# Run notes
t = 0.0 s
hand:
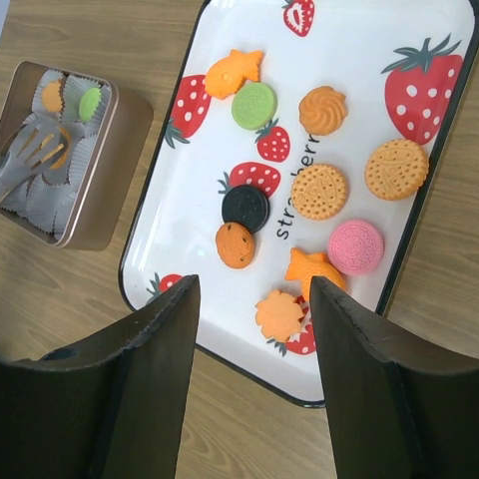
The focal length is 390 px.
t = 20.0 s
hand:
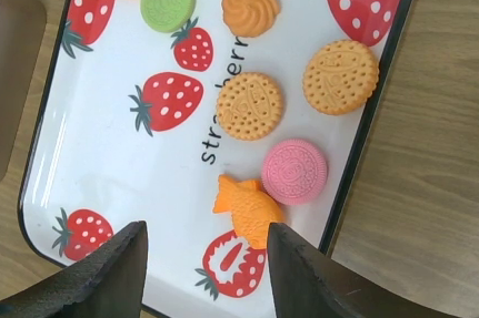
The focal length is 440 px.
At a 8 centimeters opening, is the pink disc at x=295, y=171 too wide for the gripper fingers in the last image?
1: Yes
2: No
2
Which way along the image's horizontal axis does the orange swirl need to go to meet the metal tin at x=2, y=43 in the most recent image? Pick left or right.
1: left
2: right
1
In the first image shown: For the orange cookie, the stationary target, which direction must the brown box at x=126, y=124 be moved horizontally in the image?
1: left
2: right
2
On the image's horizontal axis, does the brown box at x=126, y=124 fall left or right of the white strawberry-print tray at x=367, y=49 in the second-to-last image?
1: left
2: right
1
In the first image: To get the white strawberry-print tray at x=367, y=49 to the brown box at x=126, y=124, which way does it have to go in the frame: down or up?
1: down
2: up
1
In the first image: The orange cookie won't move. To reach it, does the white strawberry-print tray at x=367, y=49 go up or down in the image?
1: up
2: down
2
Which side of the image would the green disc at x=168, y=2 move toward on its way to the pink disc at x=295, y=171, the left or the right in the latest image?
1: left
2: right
2
